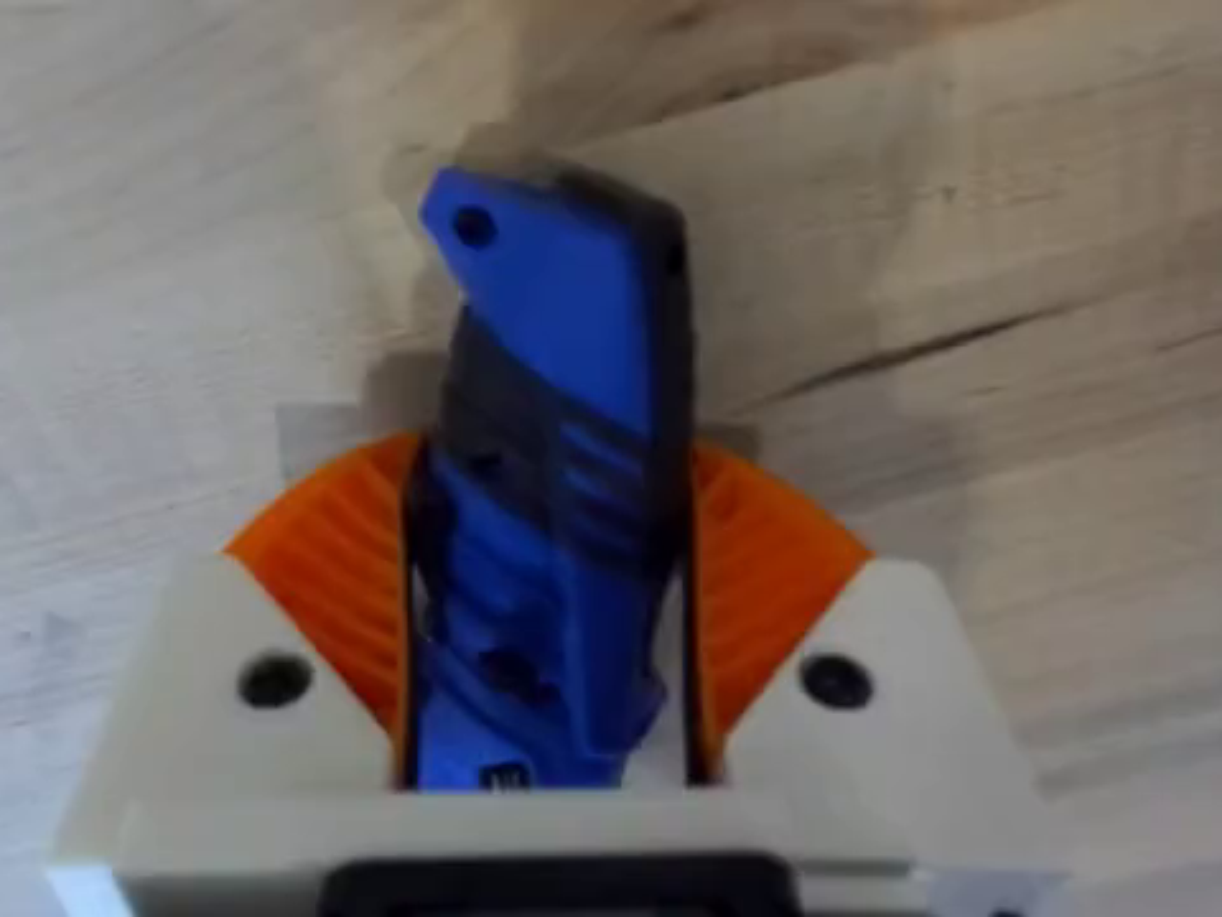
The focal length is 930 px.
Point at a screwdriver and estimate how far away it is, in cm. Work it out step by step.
Location: (558, 332)
Edges: (426, 477), (688, 482)
Span in pixels = sqrt((688 - 426)^2 + (482 - 477)^2) = 262 px
Real span: about 4.9 cm
Depth = focal length * real span / span in pixels = 930 * 4.9 / 262 = 17.4 cm
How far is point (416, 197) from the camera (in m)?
0.171
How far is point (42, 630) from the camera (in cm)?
21.4
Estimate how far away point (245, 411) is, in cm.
19.0
